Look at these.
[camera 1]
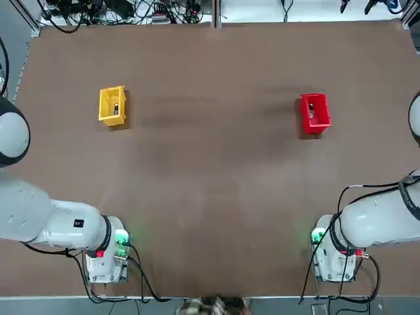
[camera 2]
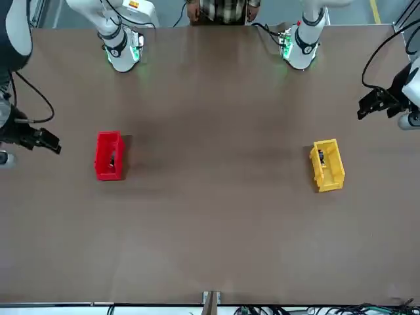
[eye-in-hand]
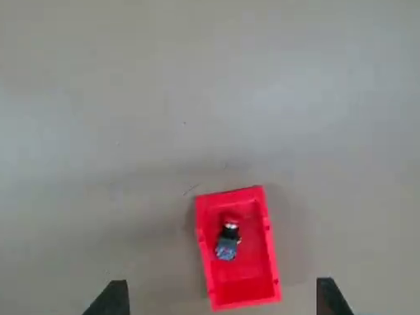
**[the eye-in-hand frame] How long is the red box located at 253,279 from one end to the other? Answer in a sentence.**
The physical length of the red box located at 253,279 comes to roughly 18.8 cm.

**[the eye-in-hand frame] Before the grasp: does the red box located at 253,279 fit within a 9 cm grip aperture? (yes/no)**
No

